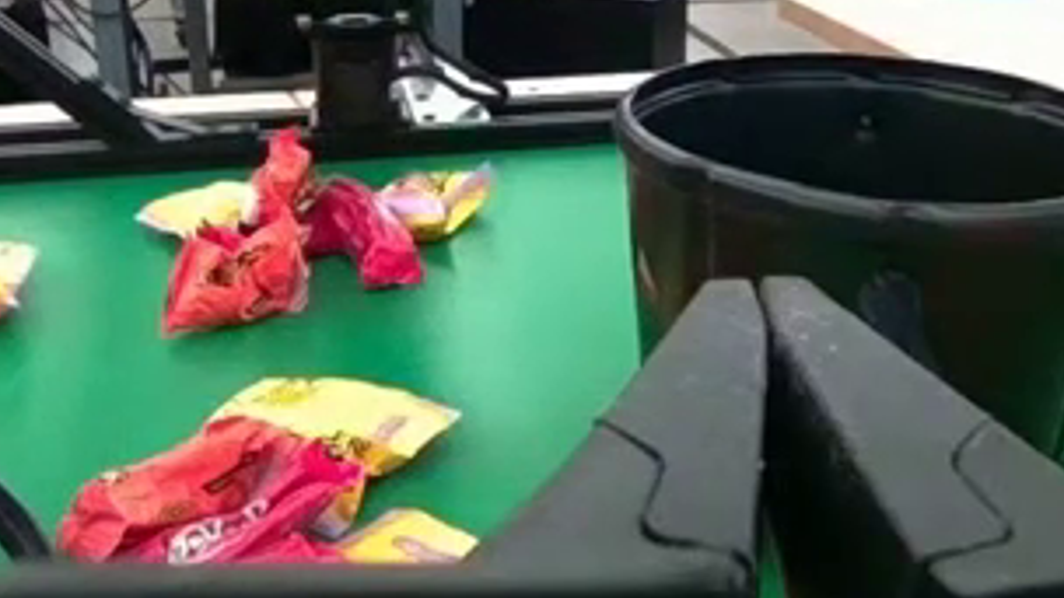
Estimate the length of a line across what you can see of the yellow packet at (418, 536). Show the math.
Physical size: about 3.8 cm
Edge pixels: (351, 536), (470, 536)
Size in pixels = 470 - 351 = 119 px
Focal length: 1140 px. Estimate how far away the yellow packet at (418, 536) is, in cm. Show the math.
Distance from the camera = focal length * physical size / size in pixels = 1140 * 3.8 / 119 = 36.4 cm
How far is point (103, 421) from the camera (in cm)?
43.7
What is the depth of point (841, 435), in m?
0.07
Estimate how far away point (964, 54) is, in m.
0.95
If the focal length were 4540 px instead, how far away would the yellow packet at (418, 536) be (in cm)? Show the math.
Distance from the camera = focal length * physical size / size in pixels = 4540 * 3.8 / 119 = 145.0 cm
